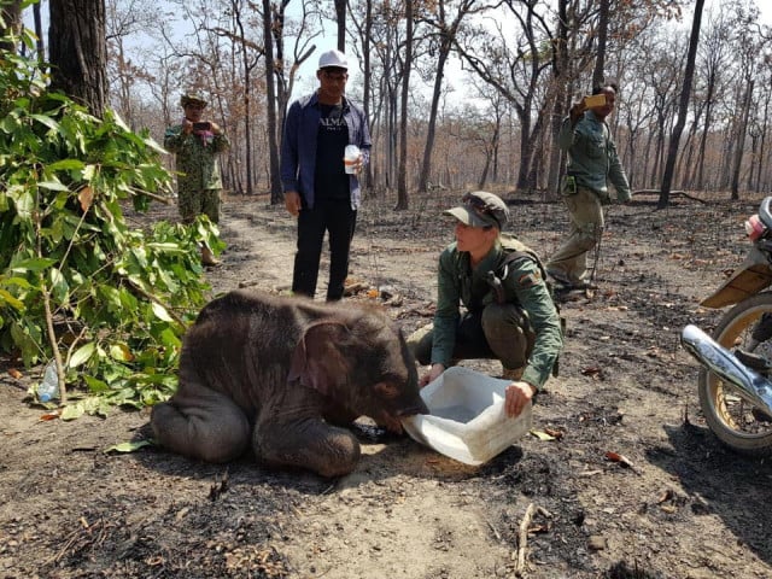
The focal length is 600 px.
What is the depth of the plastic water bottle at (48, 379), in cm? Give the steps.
Edges: (49, 361), (49, 402)
True size: about 27.2 cm
Apparent size = 402 - 361 = 41 px
Distance from the camera = focal length * true size / apparent size = 600 * 27.2 / 41 = 398.0 cm
